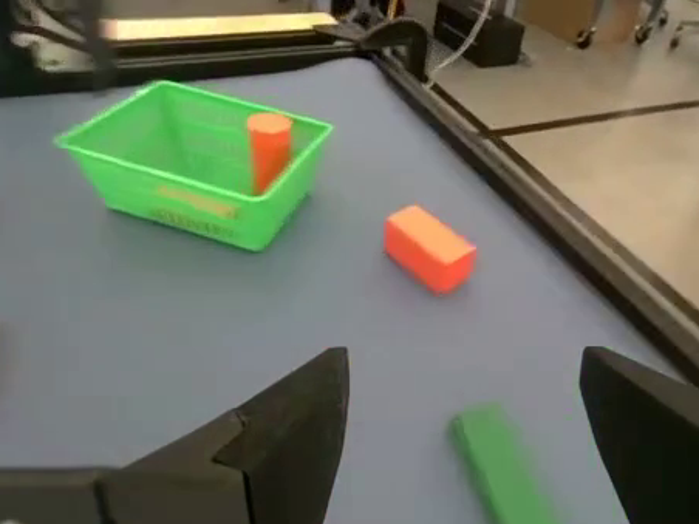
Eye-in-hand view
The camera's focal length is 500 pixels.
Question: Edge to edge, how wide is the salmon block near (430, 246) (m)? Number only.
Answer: 0.043

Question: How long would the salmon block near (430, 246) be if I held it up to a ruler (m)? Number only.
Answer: 0.069

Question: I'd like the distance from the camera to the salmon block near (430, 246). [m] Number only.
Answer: 0.330

